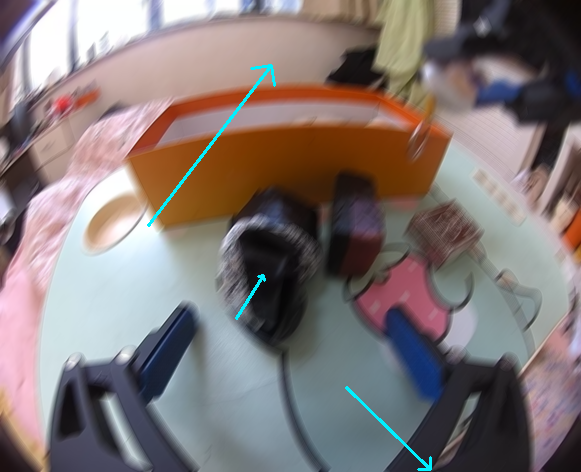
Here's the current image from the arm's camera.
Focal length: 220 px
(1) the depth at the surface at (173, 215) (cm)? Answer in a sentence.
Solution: The picture puts the surface at (173, 215) at a depth of 14.2 centimeters.
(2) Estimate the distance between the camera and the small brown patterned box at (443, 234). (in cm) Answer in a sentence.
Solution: The distance from the camera to the small brown patterned box at (443, 234) is 12.0 centimeters.
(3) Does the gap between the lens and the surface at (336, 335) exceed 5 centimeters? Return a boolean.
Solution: True
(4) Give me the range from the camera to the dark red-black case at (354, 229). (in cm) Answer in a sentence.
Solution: Along the camera's viewing axis, the dark red-black case at (354, 229) is 9.9 centimeters out.
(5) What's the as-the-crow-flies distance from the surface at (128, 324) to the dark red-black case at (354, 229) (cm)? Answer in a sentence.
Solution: The estimated distance from the dark red-black case at (354, 229) to the surface at (128, 324) is 13.4 centimeters.
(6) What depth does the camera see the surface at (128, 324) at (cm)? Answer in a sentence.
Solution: The z-distance from the camera to the surface at (128, 324) is 9.9 centimeters.
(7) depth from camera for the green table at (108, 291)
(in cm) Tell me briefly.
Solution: The depth of the green table at (108, 291) is 11.1 centimeters.
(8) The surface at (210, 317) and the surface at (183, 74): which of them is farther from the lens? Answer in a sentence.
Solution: Of the surface at (210, 317) and the surface at (183, 74), the more remote from the camera is the surface at (183, 74).
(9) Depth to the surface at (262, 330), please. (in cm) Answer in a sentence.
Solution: The estimated depth of the surface at (262, 330) from the camera is 9.3 centimeters.
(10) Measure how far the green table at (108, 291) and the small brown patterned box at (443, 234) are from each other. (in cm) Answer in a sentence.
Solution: The distance from the green table at (108, 291) to the small brown patterned box at (443, 234) is 22.4 centimeters.
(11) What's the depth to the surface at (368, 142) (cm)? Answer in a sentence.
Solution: Seen from the camera, the surface at (368, 142) lies at a depth of 12.6 centimeters.
